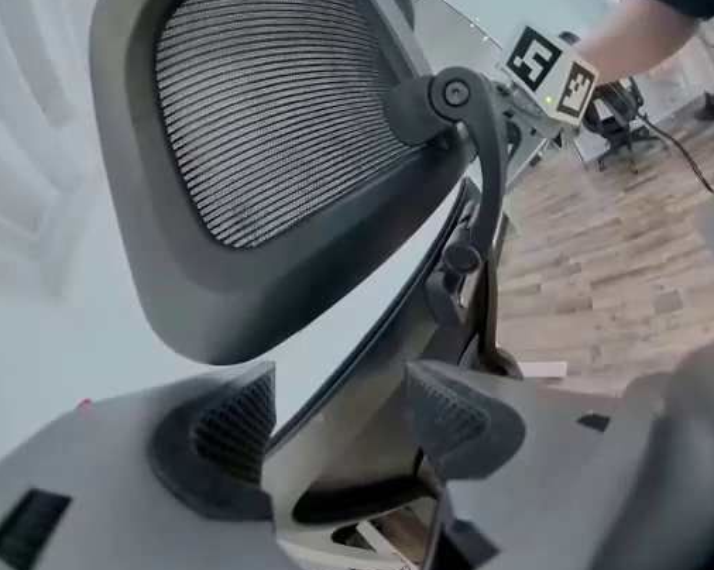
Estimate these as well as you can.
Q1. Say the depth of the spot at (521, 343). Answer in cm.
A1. Close to 98 cm.

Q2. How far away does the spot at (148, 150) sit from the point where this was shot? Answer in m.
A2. Roughly 0.05 m.

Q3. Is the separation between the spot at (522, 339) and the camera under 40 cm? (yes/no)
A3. no

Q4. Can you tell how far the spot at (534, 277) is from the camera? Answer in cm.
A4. The spot at (534, 277) sits about 116 cm away.

